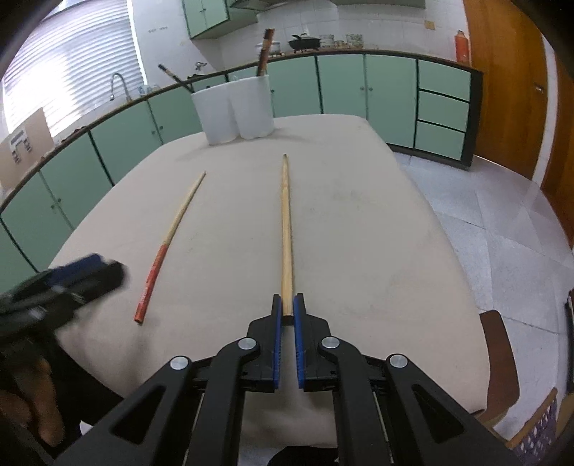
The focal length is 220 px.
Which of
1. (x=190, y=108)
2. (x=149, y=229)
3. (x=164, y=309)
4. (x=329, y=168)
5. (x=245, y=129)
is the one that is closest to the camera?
(x=164, y=309)

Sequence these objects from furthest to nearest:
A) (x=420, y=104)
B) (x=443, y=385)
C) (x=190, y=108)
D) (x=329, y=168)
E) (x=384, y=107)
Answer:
(x=190, y=108), (x=384, y=107), (x=420, y=104), (x=329, y=168), (x=443, y=385)

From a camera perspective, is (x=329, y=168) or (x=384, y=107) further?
(x=384, y=107)

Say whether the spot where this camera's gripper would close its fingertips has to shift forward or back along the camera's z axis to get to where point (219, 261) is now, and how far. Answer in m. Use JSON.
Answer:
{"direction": "forward", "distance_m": 0.038}

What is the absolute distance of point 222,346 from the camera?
0.117m

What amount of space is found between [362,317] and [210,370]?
9.0 centimetres

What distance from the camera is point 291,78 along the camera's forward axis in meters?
1.399

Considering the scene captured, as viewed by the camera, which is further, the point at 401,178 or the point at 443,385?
the point at 401,178

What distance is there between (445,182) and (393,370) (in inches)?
57.75

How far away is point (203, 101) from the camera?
0.334m

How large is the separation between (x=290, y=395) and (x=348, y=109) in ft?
5.737

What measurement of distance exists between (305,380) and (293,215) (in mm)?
148

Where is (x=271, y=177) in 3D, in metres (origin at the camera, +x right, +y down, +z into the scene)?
(-0.019, -0.078, 0.253)

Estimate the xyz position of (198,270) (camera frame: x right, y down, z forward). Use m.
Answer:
(-0.070, 0.021, 0.163)

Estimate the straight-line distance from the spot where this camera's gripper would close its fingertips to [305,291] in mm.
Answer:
15

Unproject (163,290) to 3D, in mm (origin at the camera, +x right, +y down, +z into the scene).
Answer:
(-99, 37, 153)

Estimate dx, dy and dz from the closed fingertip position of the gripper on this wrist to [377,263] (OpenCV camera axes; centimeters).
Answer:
(6.2, -2.3, 1.5)

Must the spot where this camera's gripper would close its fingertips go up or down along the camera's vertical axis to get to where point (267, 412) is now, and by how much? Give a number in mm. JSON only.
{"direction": "down", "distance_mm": 49}

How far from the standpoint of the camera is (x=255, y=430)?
80mm

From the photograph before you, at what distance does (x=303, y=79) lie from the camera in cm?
136.6

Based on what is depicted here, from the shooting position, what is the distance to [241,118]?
0.364 meters

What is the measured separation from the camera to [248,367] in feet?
0.225

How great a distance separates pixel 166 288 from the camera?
155 millimetres

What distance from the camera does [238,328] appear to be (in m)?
0.124

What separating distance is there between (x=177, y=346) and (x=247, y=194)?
0.168 metres

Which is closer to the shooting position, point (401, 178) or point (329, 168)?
point (401, 178)

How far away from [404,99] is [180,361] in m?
1.680
